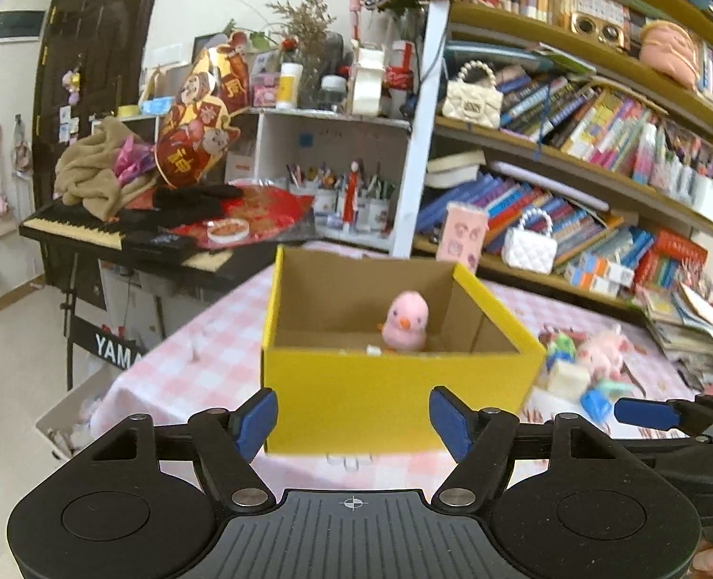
the yellow box near (395, 393)-the spot at (490, 67) closer to camera:
the yellow box near (395, 393)
camera proximity the keyboard near (112, 232) vs the spot at (141, 88):
the keyboard near (112, 232)
nearer the camera, the spot at (319, 167) or the spot at (634, 387):
the spot at (634, 387)
